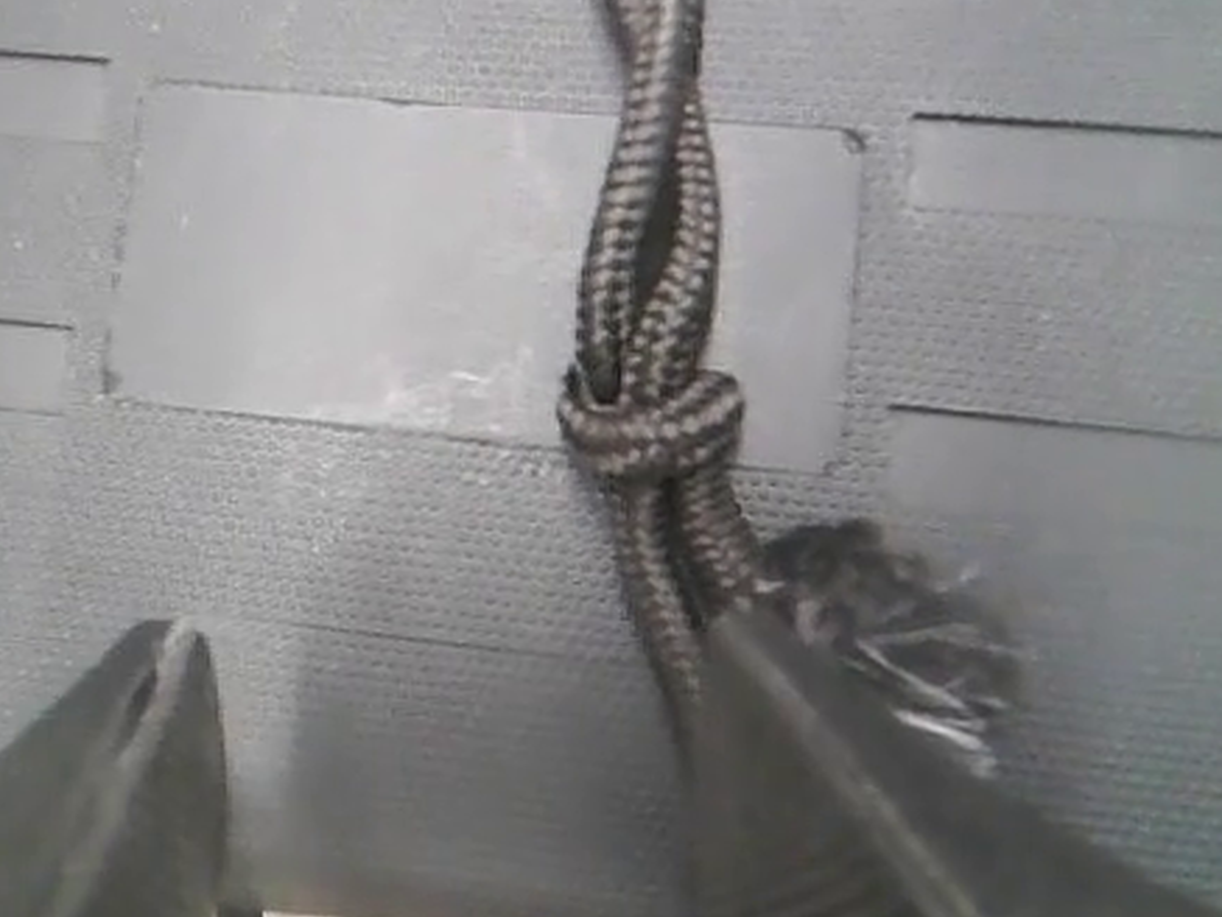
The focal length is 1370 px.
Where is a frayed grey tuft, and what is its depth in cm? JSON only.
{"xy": [896, 638], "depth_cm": 16.3}
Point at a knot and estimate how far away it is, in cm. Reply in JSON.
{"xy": [655, 417], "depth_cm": 16.6}
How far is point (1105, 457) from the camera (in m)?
0.165
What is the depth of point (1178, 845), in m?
0.159
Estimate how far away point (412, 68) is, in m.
0.182
